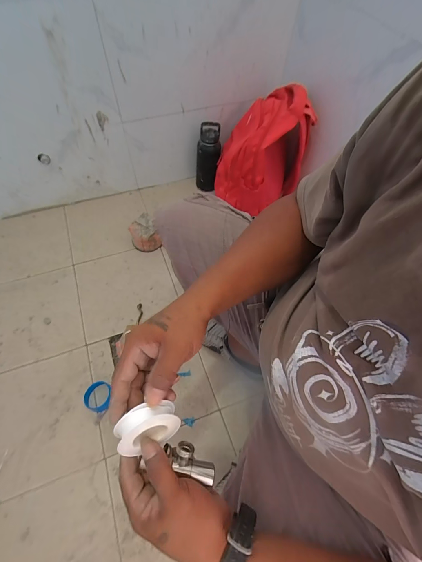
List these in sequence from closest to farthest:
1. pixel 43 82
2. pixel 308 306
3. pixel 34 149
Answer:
pixel 308 306
pixel 43 82
pixel 34 149

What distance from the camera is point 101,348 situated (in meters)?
0.802

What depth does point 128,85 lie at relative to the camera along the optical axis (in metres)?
0.867

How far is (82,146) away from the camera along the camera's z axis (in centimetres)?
93.6

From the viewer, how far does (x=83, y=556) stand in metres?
0.562

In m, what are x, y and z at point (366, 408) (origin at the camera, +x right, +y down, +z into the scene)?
(0.140, 0.115, 0.242)

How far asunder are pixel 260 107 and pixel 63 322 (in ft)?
3.053

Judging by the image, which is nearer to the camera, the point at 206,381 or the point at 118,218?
the point at 206,381

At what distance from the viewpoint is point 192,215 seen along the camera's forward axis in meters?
0.509

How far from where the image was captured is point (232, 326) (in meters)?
0.533

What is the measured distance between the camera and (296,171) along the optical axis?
1.004 meters

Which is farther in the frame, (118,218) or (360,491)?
(118,218)

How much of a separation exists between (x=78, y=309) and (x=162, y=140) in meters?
0.700

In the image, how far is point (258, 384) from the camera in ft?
2.519

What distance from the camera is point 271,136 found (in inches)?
30.77

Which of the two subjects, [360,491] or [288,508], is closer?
[360,491]

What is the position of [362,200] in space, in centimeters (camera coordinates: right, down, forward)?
(13.2, -7.1, 23.5)

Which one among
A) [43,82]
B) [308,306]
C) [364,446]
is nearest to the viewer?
[364,446]

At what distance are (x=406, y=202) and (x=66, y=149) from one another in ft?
3.422

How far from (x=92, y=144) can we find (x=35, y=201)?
322 millimetres

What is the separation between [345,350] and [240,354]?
0.489m

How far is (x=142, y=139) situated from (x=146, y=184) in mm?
192

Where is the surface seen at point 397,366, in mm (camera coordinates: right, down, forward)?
(145, 67, 210)
